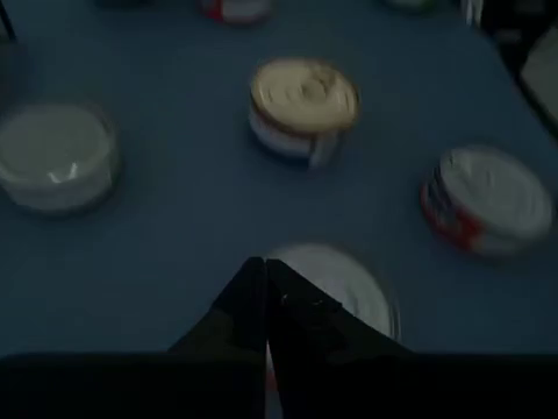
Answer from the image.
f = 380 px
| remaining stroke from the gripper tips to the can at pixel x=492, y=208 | 14.7cm |
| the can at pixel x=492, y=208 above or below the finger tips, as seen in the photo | above |
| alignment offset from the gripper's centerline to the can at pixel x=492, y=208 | right by 16.6cm, down by 2.9cm |
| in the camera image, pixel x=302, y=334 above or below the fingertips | below |
